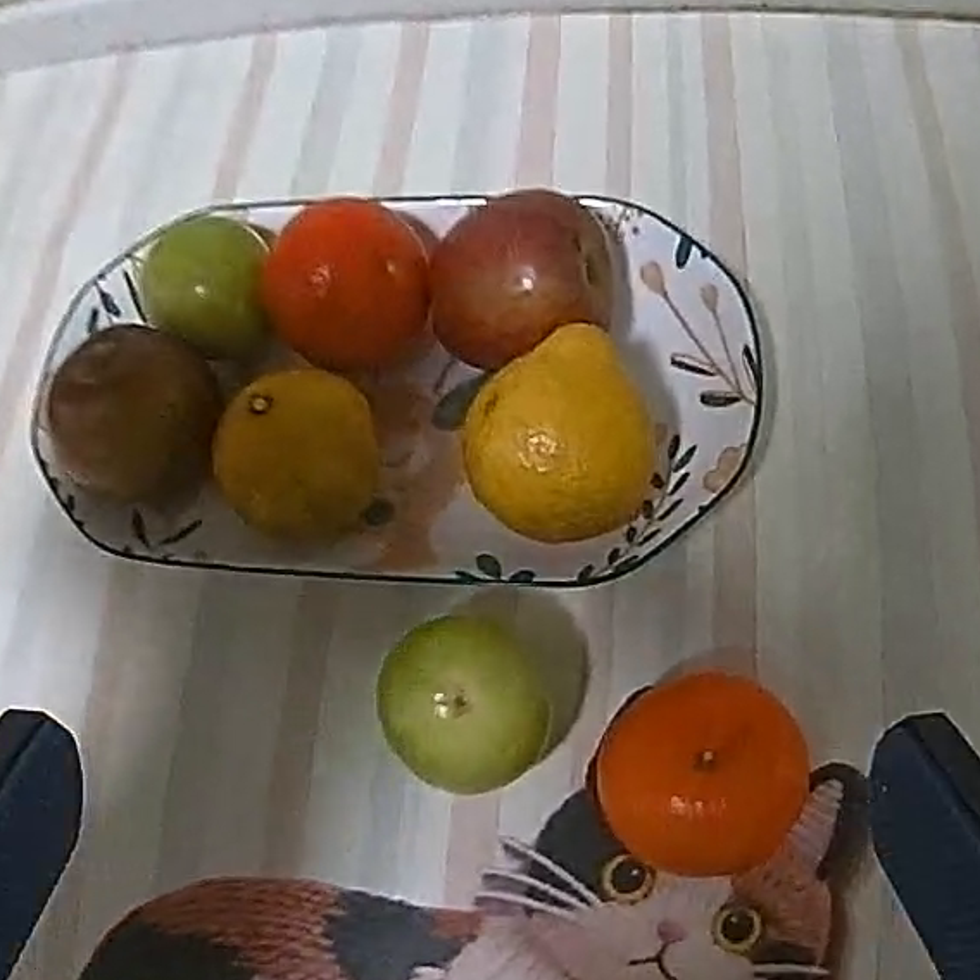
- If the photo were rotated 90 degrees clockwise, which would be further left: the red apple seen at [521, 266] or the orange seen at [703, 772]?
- the orange
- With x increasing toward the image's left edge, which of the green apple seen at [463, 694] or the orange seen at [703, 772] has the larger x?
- the green apple
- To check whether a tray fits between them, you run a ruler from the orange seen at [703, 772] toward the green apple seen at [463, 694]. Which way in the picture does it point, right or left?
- left
